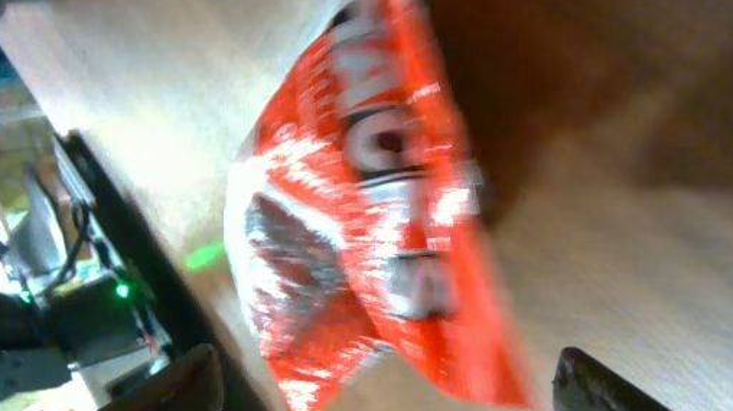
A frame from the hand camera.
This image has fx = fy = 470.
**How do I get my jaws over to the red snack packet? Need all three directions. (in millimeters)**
3 mm to the right, 12 mm up, 18 mm forward

